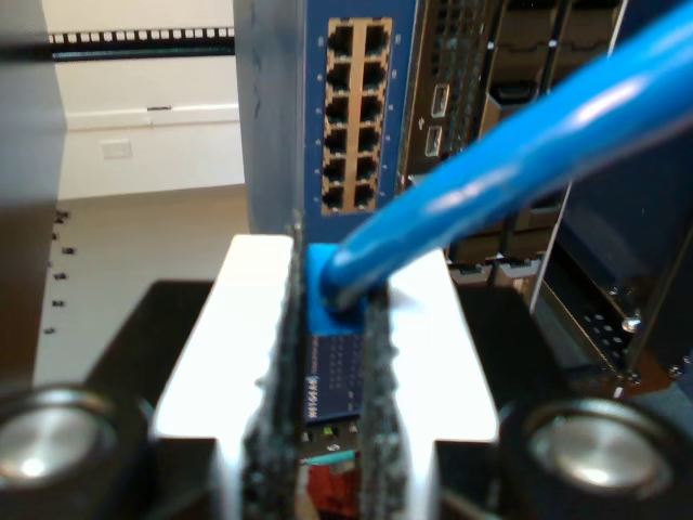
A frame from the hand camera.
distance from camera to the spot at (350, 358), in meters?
0.359 meters
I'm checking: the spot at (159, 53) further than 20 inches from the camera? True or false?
true
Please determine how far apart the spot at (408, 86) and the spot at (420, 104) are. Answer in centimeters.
1.0 centimeters
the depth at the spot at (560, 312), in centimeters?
55.8 centimeters
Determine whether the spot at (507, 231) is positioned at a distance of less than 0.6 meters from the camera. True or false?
true
